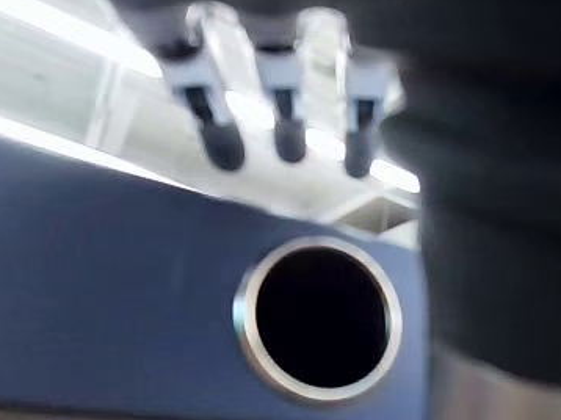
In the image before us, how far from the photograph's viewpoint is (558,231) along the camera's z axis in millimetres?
48

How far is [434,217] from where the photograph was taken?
0.202 feet

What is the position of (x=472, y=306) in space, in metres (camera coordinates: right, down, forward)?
(0.025, 0.013, 0.059)

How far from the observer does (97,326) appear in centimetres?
9.6

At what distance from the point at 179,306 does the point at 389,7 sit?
0.071 meters

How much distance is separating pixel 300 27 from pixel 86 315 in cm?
6.5

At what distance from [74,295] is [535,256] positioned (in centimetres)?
8.2

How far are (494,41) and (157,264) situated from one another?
7.7cm

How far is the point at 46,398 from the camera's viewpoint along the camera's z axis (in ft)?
0.213

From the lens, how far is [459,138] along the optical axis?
0.170 feet

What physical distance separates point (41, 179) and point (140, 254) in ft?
0.073

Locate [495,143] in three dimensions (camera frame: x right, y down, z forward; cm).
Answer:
(2.3, -0.7, 4.9)

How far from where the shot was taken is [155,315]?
0.099 meters

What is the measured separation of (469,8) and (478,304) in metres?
0.035

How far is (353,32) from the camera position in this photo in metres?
0.063

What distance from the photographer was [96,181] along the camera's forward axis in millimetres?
102

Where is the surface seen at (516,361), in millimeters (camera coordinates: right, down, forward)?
(31, 20, 57)

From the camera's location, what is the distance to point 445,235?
0.201 feet
